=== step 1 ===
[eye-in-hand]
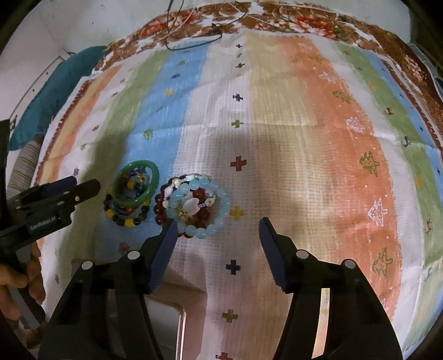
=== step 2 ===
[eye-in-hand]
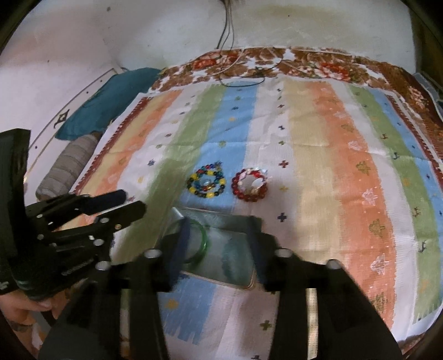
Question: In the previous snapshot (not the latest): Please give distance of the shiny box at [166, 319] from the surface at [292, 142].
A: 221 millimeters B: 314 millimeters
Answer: A

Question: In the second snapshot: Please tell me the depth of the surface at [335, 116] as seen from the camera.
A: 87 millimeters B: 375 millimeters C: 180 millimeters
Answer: B

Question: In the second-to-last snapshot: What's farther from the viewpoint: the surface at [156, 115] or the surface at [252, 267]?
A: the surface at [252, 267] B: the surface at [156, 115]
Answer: B

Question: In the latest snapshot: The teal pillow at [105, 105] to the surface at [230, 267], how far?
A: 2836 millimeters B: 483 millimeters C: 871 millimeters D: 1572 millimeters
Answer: C

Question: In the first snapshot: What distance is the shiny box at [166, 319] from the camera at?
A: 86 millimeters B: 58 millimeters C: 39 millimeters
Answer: A

